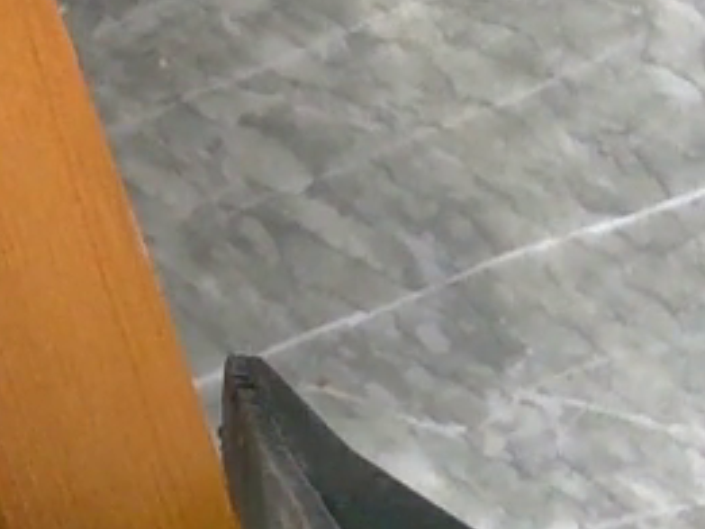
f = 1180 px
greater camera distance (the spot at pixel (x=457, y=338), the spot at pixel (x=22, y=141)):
spot at pixel (x=457, y=338)
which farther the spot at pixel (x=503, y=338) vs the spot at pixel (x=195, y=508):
spot at pixel (x=503, y=338)
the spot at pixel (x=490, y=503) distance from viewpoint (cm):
33.4
